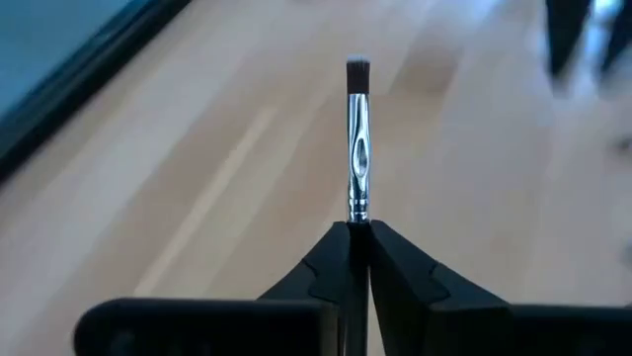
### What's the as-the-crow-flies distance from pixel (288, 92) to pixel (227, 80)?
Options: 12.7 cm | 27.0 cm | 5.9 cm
5.9 cm

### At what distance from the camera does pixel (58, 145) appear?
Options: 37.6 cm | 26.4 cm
26.4 cm

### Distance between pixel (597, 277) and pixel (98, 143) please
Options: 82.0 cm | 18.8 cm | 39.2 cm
39.2 cm

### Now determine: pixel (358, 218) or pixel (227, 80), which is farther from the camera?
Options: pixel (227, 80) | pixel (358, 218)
pixel (227, 80)

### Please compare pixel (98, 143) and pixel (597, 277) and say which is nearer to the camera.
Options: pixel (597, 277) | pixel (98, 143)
pixel (597, 277)

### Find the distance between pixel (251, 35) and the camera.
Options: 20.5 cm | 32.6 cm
32.6 cm

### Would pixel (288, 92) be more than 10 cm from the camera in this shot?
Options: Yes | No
Yes

